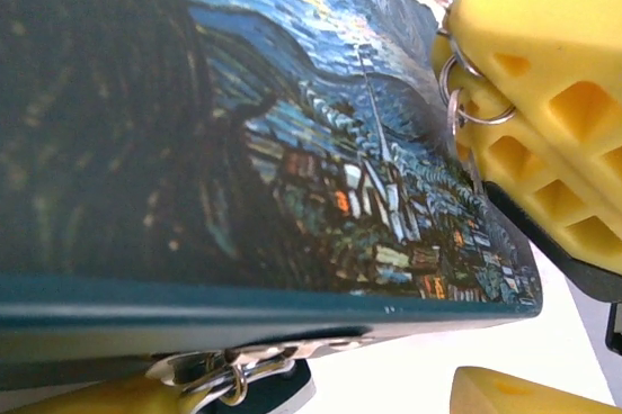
### The Starry Night tin seen at (251, 119) closer than 11 cm to the fingertips? (Y/N)
Y

